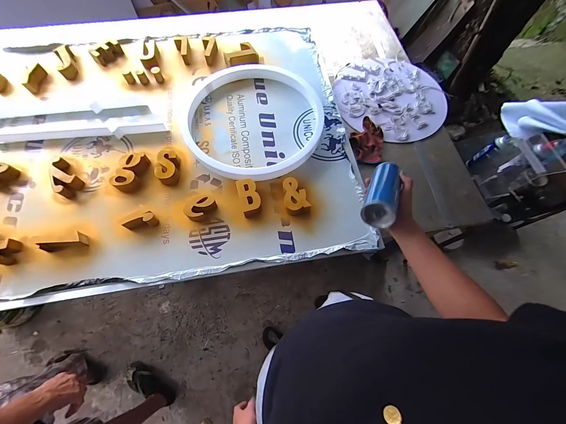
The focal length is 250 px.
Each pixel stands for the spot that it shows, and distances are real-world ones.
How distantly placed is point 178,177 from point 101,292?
39.8cm

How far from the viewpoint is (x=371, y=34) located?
123.9 cm

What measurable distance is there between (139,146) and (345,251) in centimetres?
79.0

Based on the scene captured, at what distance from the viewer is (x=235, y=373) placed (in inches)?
50.79

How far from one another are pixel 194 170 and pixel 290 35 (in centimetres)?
81.6

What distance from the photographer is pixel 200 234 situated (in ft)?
2.470

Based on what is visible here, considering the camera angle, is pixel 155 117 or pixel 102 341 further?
pixel 102 341

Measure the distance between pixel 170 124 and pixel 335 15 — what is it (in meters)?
1.074

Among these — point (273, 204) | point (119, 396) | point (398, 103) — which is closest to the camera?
point (273, 204)

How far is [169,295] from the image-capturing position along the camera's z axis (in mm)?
1435

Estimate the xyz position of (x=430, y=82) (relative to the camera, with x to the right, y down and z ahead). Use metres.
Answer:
(0.650, -0.571, 1.098)

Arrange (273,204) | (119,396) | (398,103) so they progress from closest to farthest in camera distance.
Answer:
(273,204), (398,103), (119,396)

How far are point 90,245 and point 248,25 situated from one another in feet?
4.108

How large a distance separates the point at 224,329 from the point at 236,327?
67 mm

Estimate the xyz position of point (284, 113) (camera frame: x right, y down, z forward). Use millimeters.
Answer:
(6, -380, 965)

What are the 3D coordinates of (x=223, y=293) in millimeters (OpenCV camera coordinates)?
(-341, 464, 1421)

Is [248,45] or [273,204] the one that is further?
[248,45]

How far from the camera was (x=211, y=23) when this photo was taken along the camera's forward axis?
128.4 centimetres

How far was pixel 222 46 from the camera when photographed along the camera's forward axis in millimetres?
1095

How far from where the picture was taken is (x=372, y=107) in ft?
3.334

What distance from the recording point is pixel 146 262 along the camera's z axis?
2.361ft

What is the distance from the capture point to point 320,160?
0.880 meters

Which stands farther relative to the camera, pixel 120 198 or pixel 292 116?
pixel 292 116
